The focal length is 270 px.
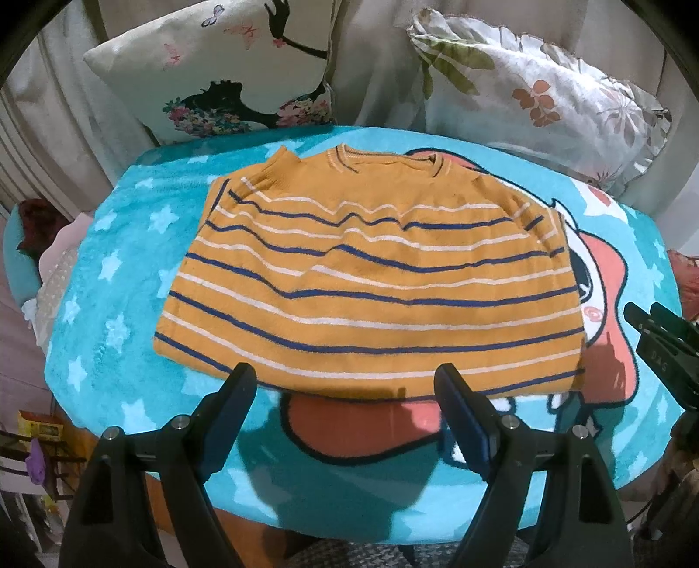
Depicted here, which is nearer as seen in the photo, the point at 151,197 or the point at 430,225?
the point at 430,225

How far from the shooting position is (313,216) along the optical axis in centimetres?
24.7

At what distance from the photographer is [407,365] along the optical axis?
20.1cm

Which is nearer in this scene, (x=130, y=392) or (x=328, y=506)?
(x=328, y=506)

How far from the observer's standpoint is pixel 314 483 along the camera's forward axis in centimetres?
18.0

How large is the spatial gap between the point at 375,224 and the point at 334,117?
0.983 feet

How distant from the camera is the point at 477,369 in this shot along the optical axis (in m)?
0.20

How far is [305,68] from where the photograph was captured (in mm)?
251

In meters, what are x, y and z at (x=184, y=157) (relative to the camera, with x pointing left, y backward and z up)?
(0.281, -0.363, 0.234)

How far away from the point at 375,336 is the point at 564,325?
193 millimetres

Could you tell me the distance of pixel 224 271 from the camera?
22.1 cm

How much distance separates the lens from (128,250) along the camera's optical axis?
29.1cm

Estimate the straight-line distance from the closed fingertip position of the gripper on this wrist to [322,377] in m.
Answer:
0.07

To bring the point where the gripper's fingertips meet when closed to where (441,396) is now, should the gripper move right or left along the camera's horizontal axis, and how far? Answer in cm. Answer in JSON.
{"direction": "right", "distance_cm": 4.0}

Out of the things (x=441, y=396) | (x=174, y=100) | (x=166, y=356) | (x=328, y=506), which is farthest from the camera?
(x=174, y=100)

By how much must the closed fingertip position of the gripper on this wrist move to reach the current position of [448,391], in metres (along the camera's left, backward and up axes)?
(-0.040, 0.037, -0.003)

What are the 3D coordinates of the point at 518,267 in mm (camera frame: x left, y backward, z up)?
(-163, -216, 23)

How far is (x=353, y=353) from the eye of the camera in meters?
0.19

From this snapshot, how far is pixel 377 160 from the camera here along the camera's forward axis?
0.31 metres

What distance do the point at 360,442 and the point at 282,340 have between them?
10.4 cm

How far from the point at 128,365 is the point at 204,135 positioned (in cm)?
37.5

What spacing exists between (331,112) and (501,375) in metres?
0.44

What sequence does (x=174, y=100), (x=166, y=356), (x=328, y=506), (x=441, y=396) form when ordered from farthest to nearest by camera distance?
(x=174, y=100), (x=166, y=356), (x=328, y=506), (x=441, y=396)

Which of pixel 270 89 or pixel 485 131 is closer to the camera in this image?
pixel 270 89

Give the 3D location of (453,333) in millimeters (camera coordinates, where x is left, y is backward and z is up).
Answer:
(-86, -202, -33)

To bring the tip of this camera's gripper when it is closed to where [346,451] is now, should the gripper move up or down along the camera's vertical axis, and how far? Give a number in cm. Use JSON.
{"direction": "down", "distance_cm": 9.4}
